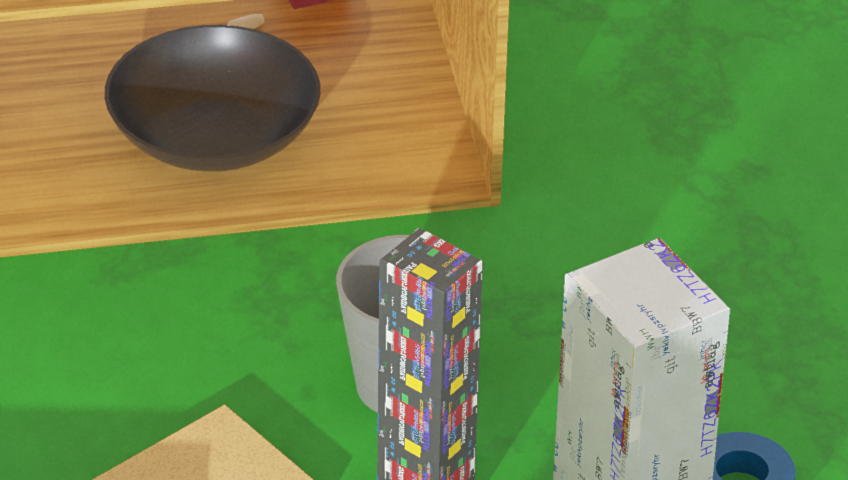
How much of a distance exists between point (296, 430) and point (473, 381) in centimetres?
16.3

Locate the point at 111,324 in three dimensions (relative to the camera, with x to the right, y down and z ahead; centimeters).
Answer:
(-19.9, 5.4, 215.4)

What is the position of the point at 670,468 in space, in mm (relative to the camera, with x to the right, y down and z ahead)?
(141, 131, 1935)

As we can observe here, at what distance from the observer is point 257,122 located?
2.295 m

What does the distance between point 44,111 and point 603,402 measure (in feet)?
1.860

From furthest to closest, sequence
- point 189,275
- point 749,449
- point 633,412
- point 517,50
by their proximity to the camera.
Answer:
point 517,50 → point 189,275 → point 749,449 → point 633,412

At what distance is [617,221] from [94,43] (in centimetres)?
40.1

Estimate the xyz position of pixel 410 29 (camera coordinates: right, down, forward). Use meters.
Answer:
(-0.010, -0.149, 2.384)

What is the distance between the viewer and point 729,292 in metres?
2.188

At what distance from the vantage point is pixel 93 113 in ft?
7.566

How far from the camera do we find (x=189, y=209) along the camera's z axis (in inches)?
87.84

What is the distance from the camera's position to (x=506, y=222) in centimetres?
223.7

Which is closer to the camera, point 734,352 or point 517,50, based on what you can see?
point 734,352

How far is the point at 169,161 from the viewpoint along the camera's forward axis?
222.5 centimetres

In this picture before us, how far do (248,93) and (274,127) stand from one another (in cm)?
4.0

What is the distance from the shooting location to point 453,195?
7.370 feet

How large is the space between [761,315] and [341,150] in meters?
0.313

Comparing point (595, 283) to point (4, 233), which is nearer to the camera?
point (595, 283)

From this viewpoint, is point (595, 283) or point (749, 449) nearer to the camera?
point (595, 283)

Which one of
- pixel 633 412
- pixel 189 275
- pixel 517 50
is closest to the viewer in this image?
pixel 633 412

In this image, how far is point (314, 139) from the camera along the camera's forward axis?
2.289m

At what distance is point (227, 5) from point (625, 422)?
629mm

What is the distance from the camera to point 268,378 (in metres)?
2.119
